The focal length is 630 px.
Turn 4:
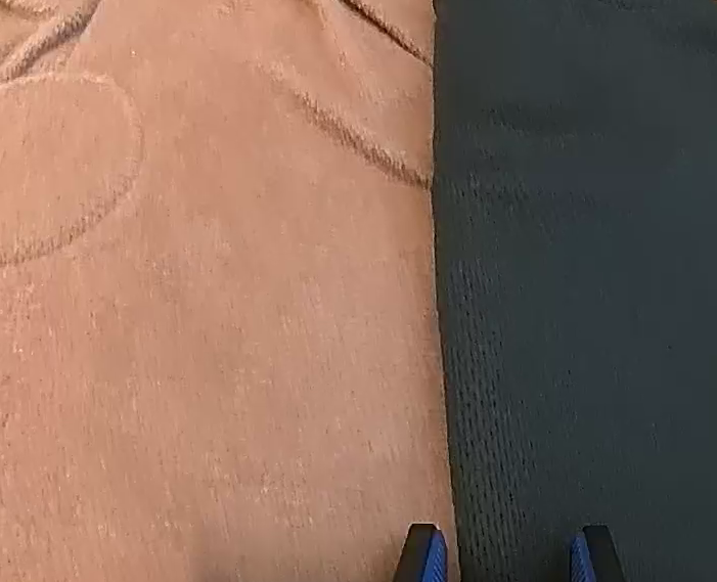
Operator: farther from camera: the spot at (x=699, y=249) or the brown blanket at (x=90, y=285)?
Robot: the spot at (x=699, y=249)
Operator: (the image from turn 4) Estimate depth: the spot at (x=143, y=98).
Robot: 14.0 cm
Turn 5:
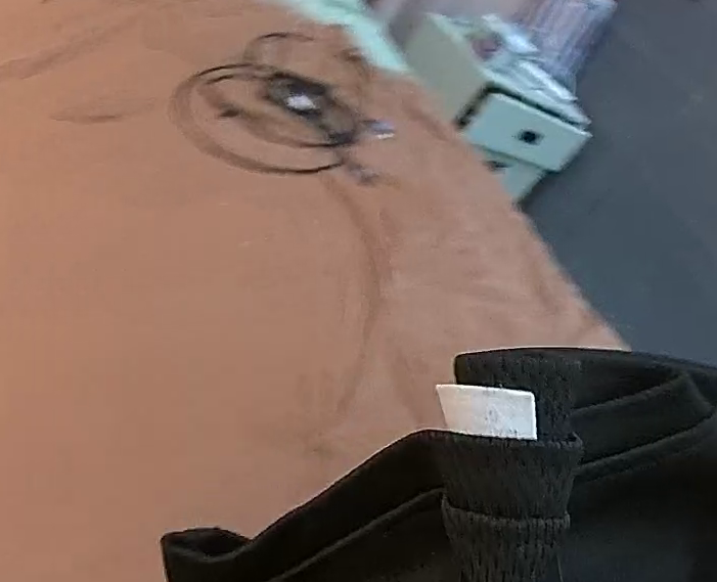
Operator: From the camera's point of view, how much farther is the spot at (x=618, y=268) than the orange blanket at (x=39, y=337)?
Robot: 112.7 cm
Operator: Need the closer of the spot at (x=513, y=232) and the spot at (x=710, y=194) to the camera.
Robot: the spot at (x=513, y=232)
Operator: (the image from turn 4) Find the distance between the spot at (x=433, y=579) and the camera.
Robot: 9.4 cm
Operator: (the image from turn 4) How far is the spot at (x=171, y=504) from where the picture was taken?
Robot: 10.6 cm
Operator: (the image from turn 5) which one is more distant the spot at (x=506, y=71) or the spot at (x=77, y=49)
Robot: the spot at (x=506, y=71)
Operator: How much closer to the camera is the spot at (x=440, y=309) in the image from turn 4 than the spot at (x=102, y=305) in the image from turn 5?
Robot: 29.4 cm
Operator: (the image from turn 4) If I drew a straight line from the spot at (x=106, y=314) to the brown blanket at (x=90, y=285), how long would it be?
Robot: 0.7 cm
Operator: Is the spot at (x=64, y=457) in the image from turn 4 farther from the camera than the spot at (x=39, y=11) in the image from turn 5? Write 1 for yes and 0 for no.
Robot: 0
